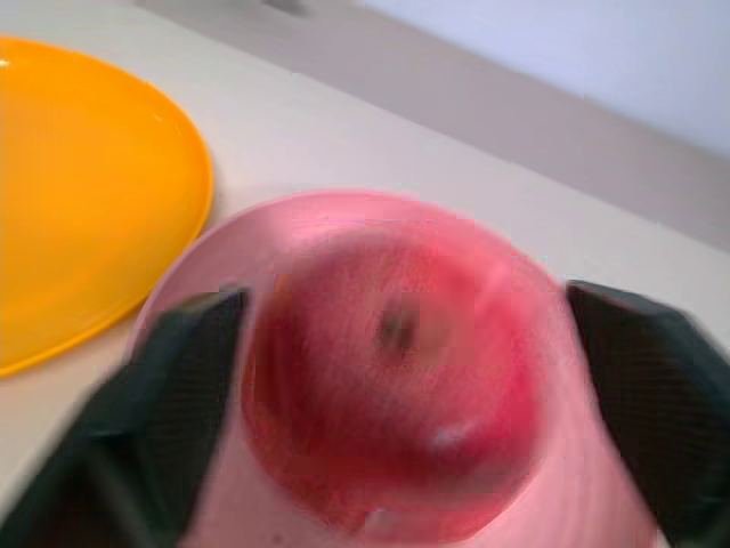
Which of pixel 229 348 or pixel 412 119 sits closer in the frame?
pixel 229 348

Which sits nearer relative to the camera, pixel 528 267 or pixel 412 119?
pixel 528 267

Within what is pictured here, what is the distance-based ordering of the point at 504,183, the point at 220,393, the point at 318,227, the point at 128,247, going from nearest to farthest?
the point at 220,393, the point at 128,247, the point at 318,227, the point at 504,183

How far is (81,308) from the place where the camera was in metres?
0.162

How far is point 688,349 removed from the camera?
0.216 ft

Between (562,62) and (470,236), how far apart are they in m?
0.333

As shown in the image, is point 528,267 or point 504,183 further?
point 504,183

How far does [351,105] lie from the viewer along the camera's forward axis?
33.8cm

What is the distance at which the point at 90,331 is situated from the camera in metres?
0.156

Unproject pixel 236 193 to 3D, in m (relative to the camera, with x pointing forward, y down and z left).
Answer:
(0.234, -0.042, 0.064)

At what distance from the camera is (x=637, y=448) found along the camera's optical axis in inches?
2.92

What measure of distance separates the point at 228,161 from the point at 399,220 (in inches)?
3.99

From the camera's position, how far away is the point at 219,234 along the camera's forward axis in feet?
0.638

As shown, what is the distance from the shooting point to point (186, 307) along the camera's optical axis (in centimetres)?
7.8

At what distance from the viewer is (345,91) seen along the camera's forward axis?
350mm

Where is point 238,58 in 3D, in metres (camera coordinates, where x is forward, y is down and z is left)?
(0.336, -0.162, 0.091)

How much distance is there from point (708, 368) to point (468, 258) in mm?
173

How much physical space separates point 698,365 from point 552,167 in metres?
0.337

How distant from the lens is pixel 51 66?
24.5cm

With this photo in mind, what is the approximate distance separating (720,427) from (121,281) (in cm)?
18.2

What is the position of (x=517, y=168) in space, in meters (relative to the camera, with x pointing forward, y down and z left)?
(0.347, -0.081, -0.122)

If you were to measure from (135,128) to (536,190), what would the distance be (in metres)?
0.269

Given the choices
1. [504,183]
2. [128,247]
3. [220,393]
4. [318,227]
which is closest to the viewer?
[220,393]
